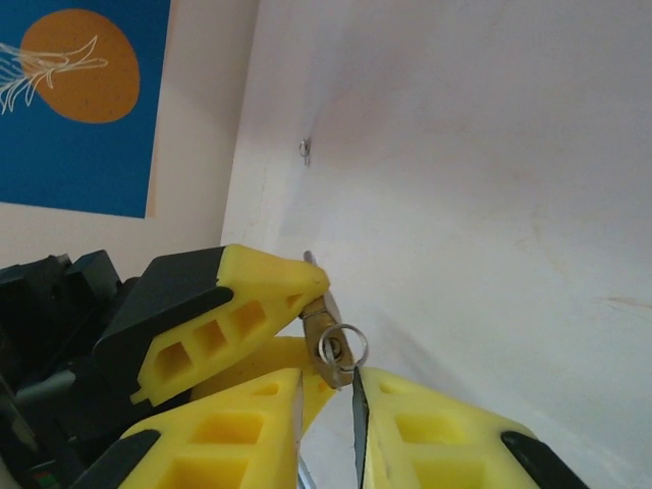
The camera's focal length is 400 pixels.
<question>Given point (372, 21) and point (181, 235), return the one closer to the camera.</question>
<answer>I'd say point (372, 21).</answer>
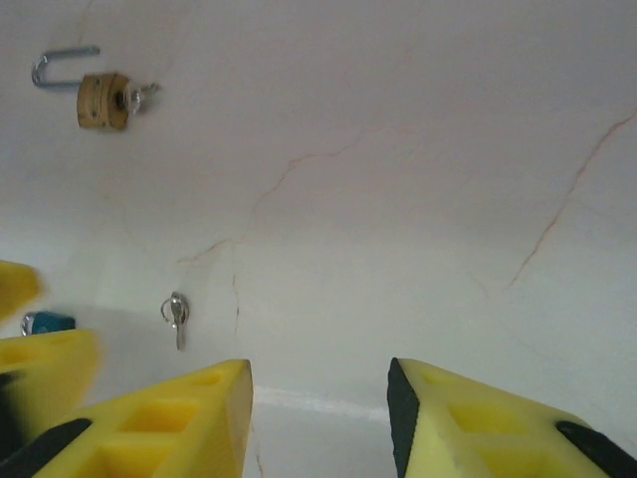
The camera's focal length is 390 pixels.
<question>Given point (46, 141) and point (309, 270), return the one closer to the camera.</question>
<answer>I'd say point (309, 270).</answer>
